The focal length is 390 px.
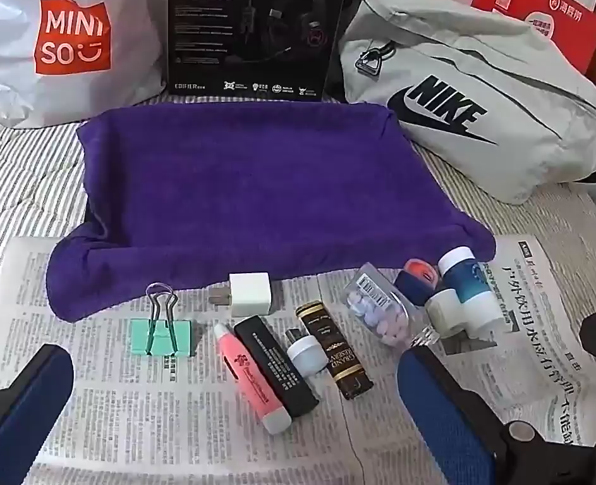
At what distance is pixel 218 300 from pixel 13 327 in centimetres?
16.5

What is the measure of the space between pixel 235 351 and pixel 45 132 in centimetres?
36.2

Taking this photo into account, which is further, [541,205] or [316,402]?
[541,205]

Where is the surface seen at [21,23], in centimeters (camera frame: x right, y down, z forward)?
(-28.7, -24.0, 28.8)

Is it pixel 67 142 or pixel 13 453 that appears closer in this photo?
pixel 13 453

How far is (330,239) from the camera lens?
30.4 cm

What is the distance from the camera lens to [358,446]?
23.3 centimetres

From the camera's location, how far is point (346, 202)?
0.39 m

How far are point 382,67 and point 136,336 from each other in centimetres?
42.2

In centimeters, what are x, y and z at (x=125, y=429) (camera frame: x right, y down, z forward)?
(-10.6, 12.2, 21.1)

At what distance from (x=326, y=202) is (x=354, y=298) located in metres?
0.12

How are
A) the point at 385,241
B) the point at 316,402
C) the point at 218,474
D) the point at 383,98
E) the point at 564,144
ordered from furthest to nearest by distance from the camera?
the point at 383,98 → the point at 564,144 → the point at 385,241 → the point at 316,402 → the point at 218,474

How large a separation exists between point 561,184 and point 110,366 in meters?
0.67

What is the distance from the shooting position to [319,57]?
1.523ft

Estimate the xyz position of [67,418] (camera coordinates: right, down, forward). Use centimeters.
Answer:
(-14.7, 11.8, 20.3)

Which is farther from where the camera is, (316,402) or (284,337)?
(284,337)

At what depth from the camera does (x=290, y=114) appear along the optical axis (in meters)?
0.43

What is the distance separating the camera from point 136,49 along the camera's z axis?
1.232 feet

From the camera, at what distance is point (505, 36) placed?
1.279 feet

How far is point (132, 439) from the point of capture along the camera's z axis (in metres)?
0.21

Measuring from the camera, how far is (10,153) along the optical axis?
356mm

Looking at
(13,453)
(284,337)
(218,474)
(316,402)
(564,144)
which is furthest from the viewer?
(564,144)

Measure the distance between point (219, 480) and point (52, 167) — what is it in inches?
13.82
